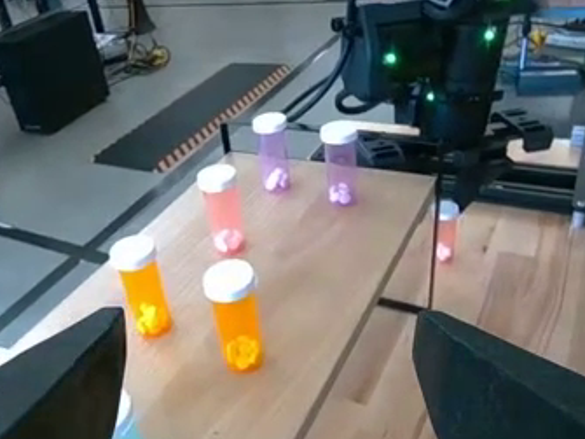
the depth at pixel (152, 313)?
A. 0.13 m
B. 0.34 m
C. 0.21 m
=> B
How far off is pixel (205, 4) from whoever took this picture?
A. 5.29 m
B. 2.77 m
=> A
how far apart pixel (147, 256) and pixel (142, 341)
A. 0.06 m
B. 0.09 m
=> A
Measure how far pixel (152, 313) and pixel (7, 175) are from each other.
A. 1.72 m
B. 1.01 m
C. 2.91 m
D. 0.60 m
=> C
At what distance from the camera does pixel (2, 93) appear?
A. 2.58 m
B. 3.90 m
=> B
Is the distance from the camera to pixel (430, 434) greater than the distance to pixel (142, 341)?
A. No
B. Yes
=> B
Determine the distance from pixel (430, 434) to pixel (205, 4).
A. 5.40 m
B. 3.01 m
=> A
How far from the camera would you say pixel (7, 175) is?
A. 0.78 m
B. 1.85 m
C. 2.85 m
D. 1.20 m
=> C
